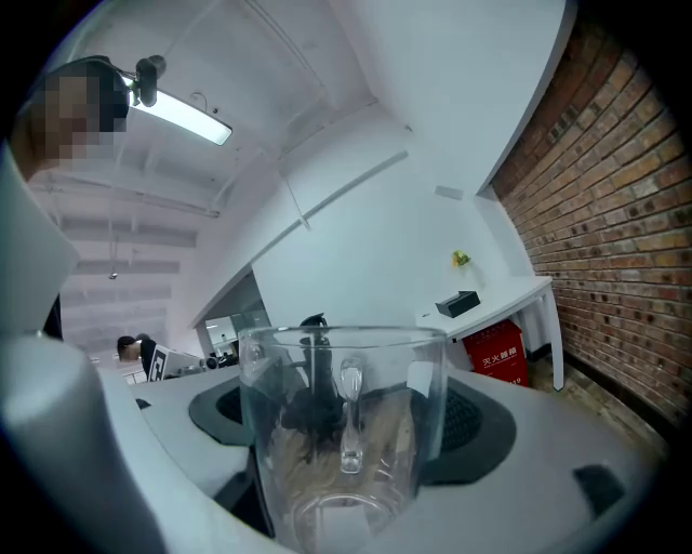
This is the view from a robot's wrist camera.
- distance from the surface at (337, 212) to the surface at (418, 183) (m): 0.82
- depth to the surface at (296, 248) (m): 1.77
- lens-to-surface at (391, 187) distance (m): 1.37
- estimated depth of the surface at (418, 183) (m): 1.27
- est. distance the surface at (447, 259) to the surface at (305, 175) (m): 1.71
- the surface at (420, 163) distance from lens (m): 1.15
- depth to the surface at (447, 259) (m): 1.20
